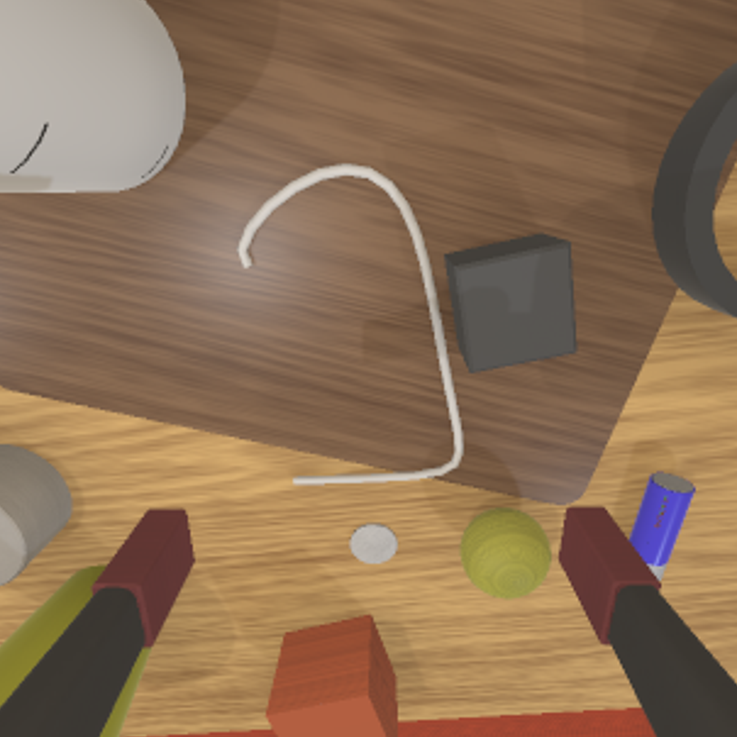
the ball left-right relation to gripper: Right.
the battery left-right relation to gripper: Right.
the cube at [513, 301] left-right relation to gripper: Right.
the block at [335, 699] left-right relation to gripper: Left.
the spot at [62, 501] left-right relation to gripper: Left.
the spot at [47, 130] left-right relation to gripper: Left.
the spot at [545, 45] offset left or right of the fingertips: 0.057 metres to the right.
